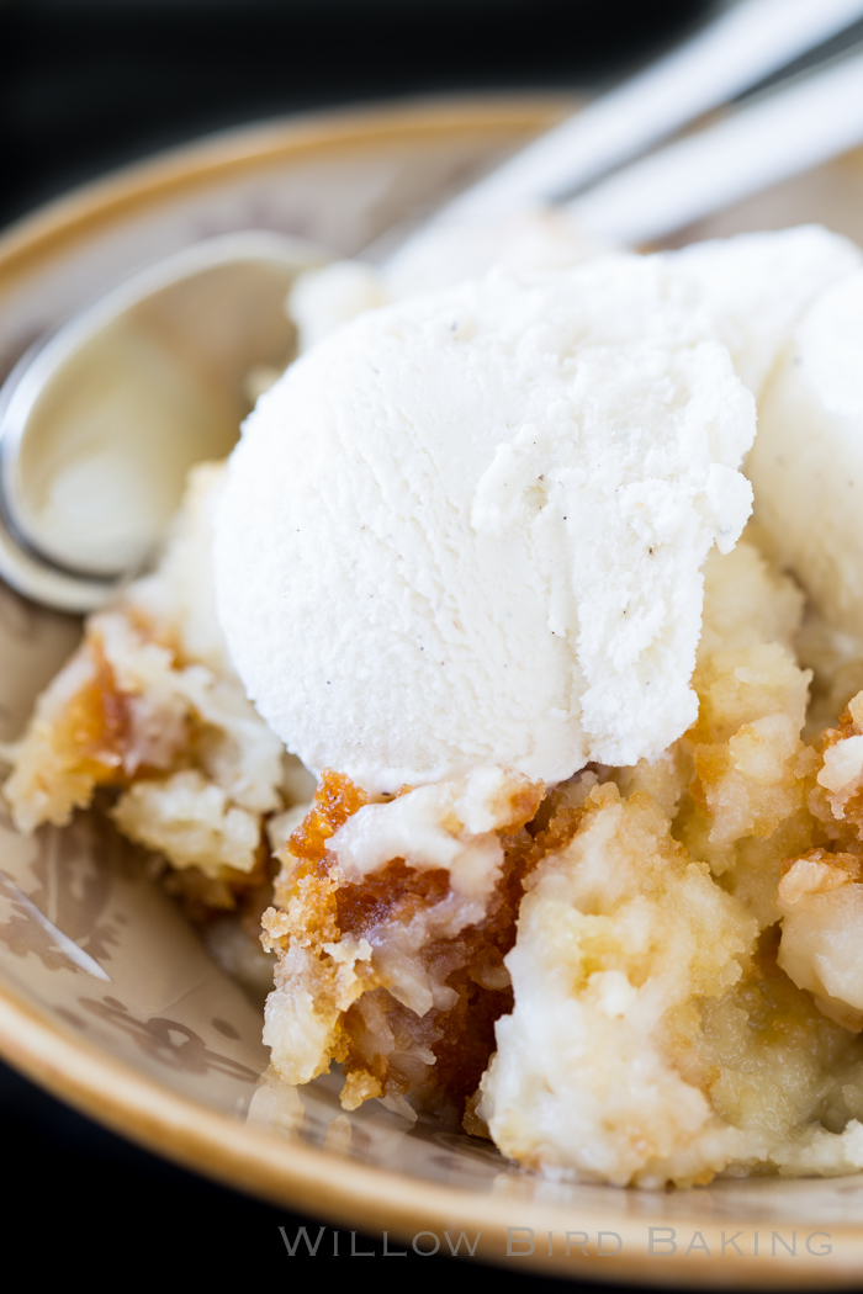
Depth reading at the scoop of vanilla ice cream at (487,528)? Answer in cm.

~12.7 centimetres

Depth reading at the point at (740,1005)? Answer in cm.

~12.8 centimetres

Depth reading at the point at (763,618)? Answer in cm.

~13.9 centimetres

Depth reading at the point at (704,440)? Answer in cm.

~12.7 centimetres

